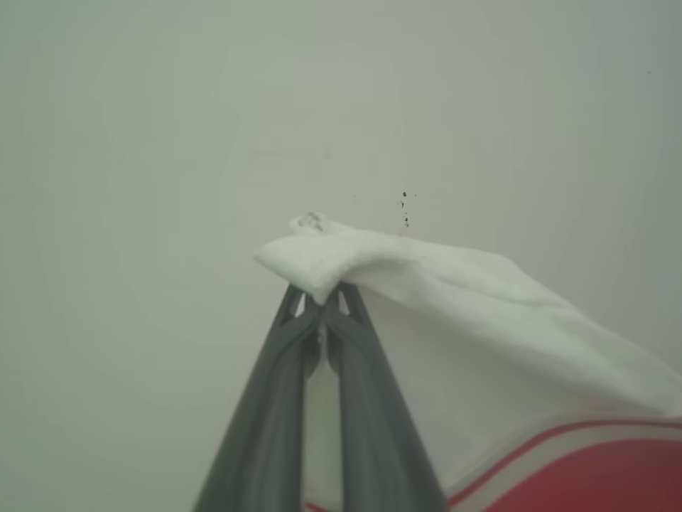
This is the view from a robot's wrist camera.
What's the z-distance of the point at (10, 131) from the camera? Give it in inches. 14.3in
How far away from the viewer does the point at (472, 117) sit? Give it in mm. 376mm
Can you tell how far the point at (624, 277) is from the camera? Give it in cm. 38.8cm
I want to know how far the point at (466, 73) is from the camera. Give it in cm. 37.6cm
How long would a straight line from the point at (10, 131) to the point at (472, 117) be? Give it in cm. 50.9cm
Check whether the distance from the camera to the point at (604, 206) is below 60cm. Yes
